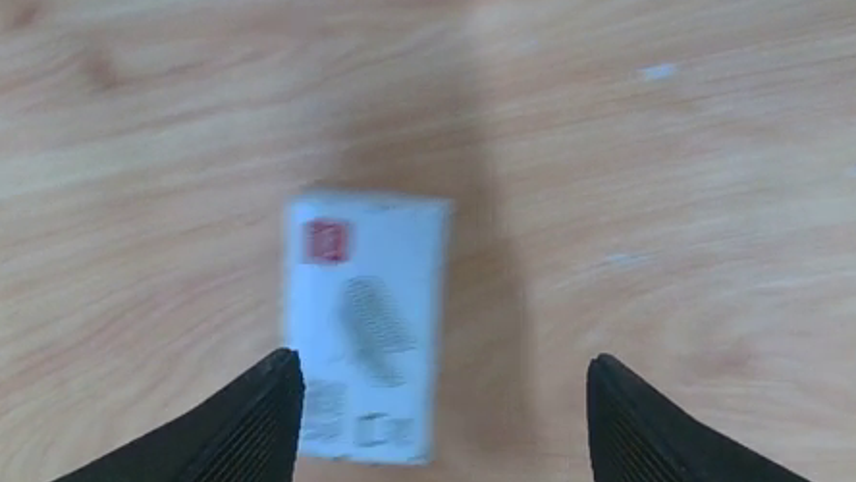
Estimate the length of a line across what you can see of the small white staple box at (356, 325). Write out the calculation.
Real size ≈ 3.1 cm
Edges: (284, 320), (438, 332)
Size in pixels = sqrt((438 - 284)^2 + (332 - 320)^2) = 154 px
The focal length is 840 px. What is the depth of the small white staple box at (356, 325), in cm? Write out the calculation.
Distance from the camera = focal length * real size / size in pixels = 840 * 3.1 / 154 = 16.9 cm
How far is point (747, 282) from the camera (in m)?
0.18
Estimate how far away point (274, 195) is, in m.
0.18
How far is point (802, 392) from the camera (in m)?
0.18
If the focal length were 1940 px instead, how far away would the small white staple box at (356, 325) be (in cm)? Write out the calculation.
Distance from the camera = focal length * real size / size in pixels = 1940 * 3.1 / 154 = 39.1 cm
